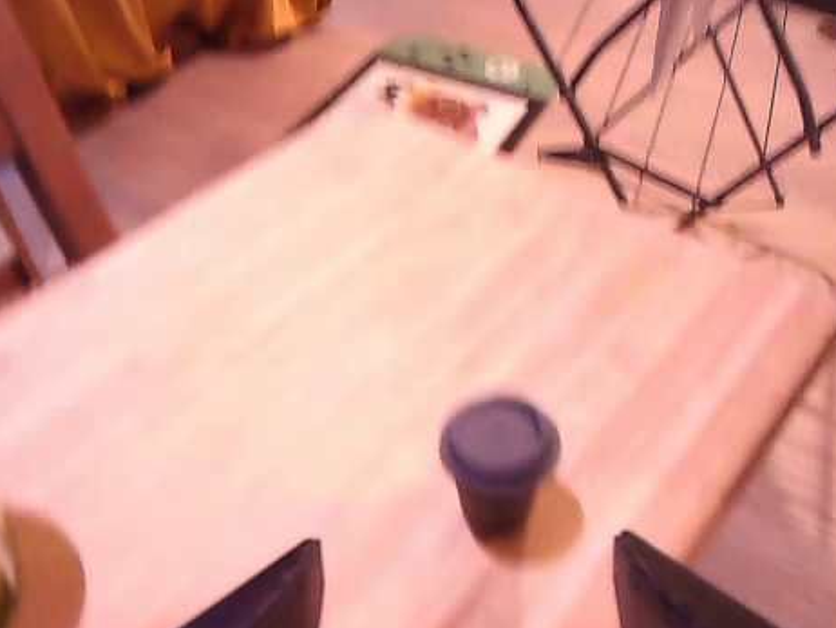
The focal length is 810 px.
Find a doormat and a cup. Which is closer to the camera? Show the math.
Doormat: pixel (485, 96), depth ≈ 176.2 cm
Cup: pixel (502, 444), depth ≈ 23.6 cm
Comparison: 23.6 < 176.2
Closer to the camera: cup
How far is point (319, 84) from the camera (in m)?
1.80
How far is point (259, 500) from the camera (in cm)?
27.3
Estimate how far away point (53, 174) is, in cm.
48.5
